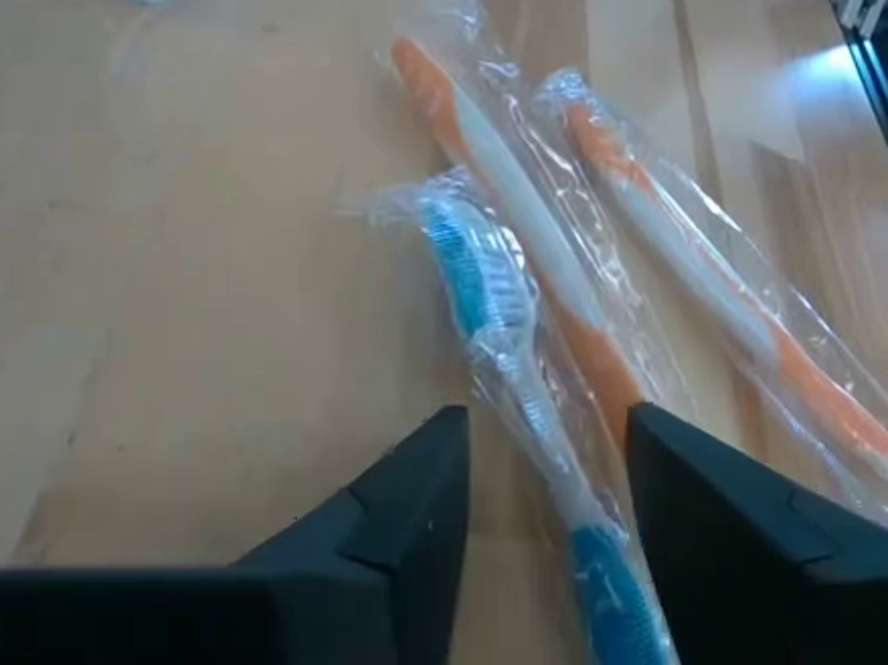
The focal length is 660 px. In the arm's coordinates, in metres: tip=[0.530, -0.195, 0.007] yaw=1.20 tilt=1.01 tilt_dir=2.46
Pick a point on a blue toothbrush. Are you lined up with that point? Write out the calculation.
Blue toothbrush: pixel (512, 374)
Going straight down, the gripper lands at: (535, 437)
Gap right in the picture ≈ -0.005 m
Gap up in the picture ≈ 0.010 m
Picture right, in the arm's axes = (cos(yaw), sin(yaw)) = (cos(1.20), sin(1.20)) = (0.362, 0.932)
Picture up, in the arm's axes = (-sin(yaw), cos(yaw)) = (-0.932, 0.362)
Move = gap right × picture right + gap up × picture up = -0.005 × (0.362, 0.932) + 0.010 × (-0.932, 0.362) = (-0.011, -0.001) m
Target = tip + move = (0.530, -0.195) + (-0.011, -0.001) = (0.519, -0.196) m
Length of the move = √((-0.011)² + (-0.001)²) = 0.011 m
Lined up (within 0.02 m)? 0.011 < 0.02, so yes
